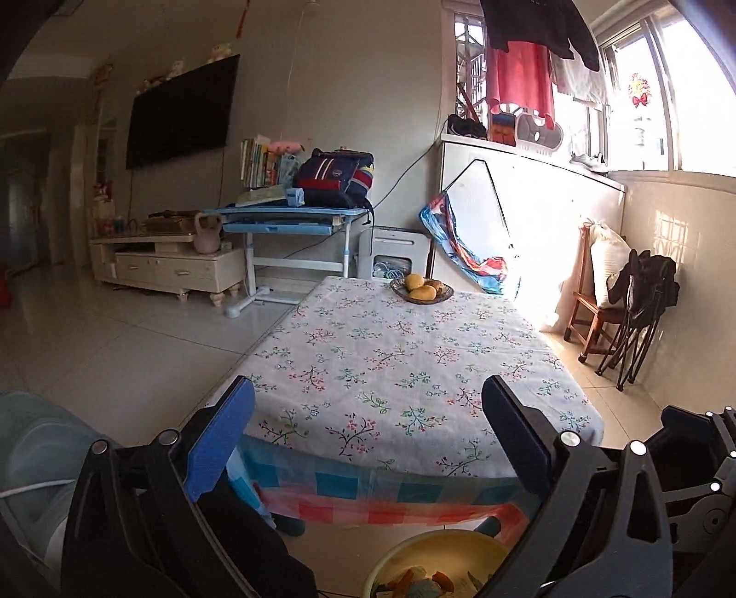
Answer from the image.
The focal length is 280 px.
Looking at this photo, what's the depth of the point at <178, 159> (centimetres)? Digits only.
159.4
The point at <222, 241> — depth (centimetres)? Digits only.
159.2
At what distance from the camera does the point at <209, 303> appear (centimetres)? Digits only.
155.1
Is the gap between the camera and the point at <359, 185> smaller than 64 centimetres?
no
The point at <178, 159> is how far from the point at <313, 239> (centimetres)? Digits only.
129.3
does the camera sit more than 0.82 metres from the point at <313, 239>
yes
